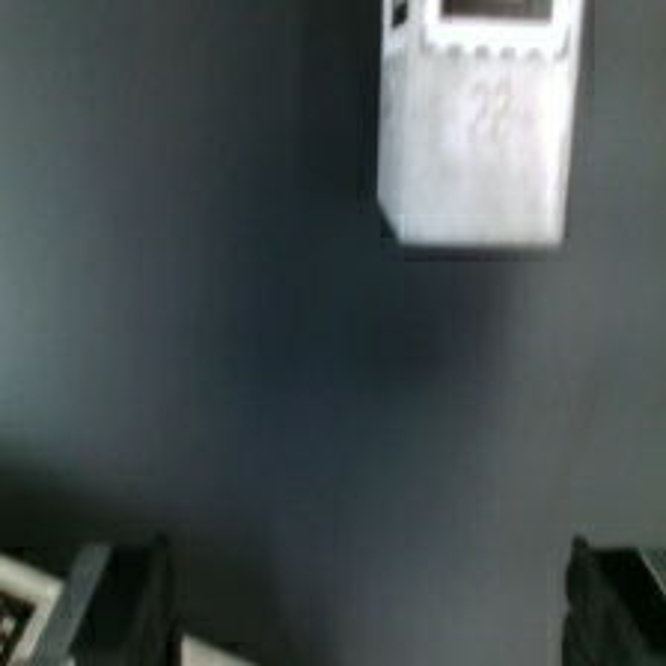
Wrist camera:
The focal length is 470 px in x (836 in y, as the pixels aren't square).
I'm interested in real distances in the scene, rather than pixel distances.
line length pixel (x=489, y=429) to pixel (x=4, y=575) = 12.6 centimeters
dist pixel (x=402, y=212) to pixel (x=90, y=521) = 9.3 centimeters
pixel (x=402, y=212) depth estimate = 8.2 centimeters
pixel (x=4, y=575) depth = 11.8 centimeters
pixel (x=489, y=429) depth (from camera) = 12.4 centimeters
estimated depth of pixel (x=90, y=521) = 12.1 centimeters
